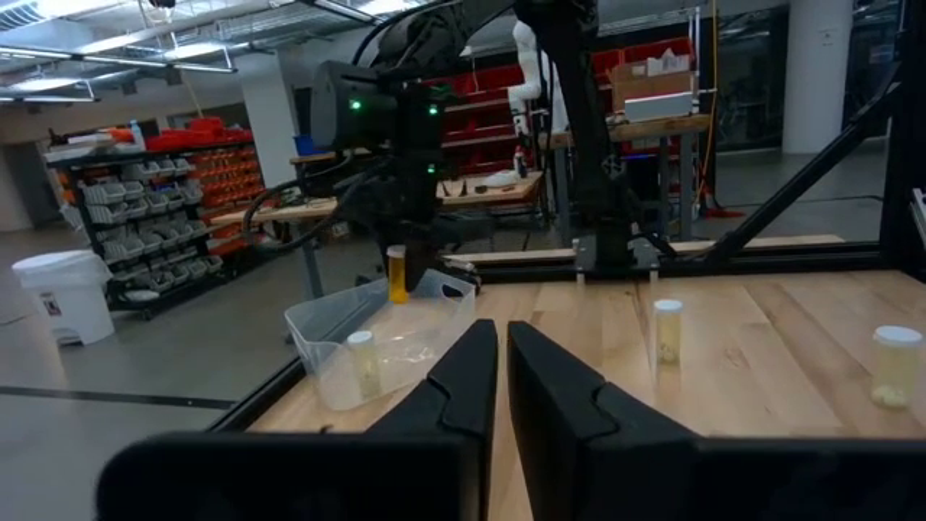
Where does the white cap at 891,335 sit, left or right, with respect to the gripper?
Right

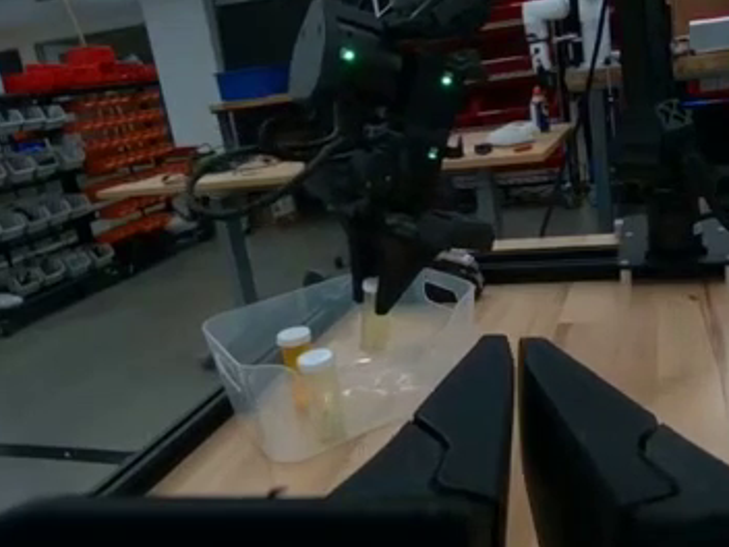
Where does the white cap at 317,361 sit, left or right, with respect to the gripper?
Left

